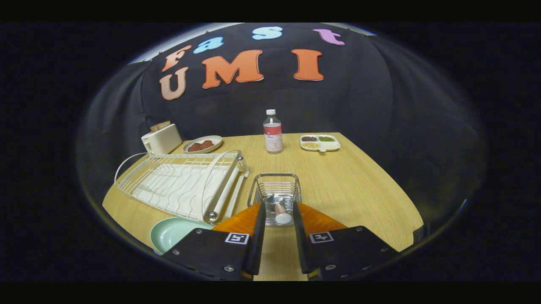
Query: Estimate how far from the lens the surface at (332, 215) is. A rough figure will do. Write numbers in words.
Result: ten inches
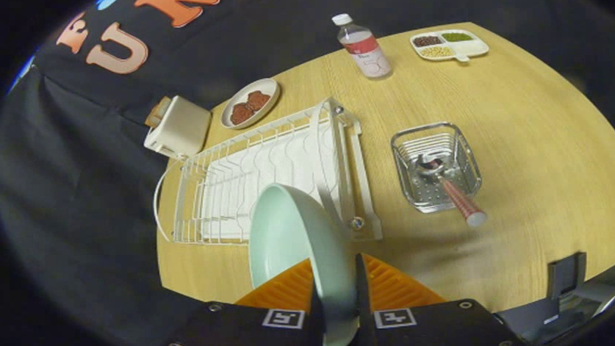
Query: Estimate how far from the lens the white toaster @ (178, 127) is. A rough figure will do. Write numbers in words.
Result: twenty-three inches
